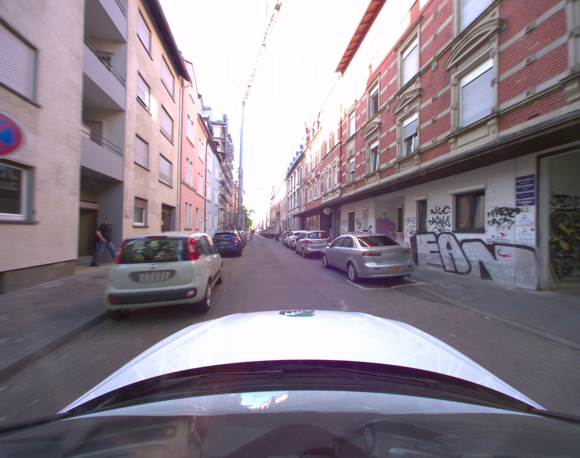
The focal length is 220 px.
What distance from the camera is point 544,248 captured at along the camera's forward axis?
5.41 m

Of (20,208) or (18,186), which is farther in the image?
(18,186)

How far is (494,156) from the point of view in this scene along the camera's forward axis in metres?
5.74

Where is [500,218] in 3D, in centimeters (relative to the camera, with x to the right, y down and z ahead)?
(583, -25, 613)

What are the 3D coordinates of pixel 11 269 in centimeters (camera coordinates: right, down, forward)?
(-605, 89, 464)

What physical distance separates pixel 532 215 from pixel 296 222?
30.0m

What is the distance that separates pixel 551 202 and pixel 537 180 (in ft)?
2.48

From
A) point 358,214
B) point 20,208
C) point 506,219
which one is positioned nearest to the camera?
point 20,208

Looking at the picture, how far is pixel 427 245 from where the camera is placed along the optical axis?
869cm

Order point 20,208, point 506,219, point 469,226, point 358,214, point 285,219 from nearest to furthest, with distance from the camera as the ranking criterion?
point 20,208 → point 506,219 → point 469,226 → point 358,214 → point 285,219

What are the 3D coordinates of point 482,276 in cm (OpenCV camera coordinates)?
(574, 146, 661)

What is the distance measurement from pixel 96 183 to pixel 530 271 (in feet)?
46.6

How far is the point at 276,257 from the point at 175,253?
885cm

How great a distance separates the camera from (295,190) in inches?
1362

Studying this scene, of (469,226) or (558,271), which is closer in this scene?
(558,271)

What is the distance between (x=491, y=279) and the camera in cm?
638

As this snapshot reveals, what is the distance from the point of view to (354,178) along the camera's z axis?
15.1 meters

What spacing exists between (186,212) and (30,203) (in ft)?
39.4

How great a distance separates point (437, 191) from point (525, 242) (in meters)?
3.27

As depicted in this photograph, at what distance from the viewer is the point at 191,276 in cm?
377

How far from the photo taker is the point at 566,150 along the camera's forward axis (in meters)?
4.88

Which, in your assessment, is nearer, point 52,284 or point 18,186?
point 52,284

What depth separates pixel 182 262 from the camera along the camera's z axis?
149 inches
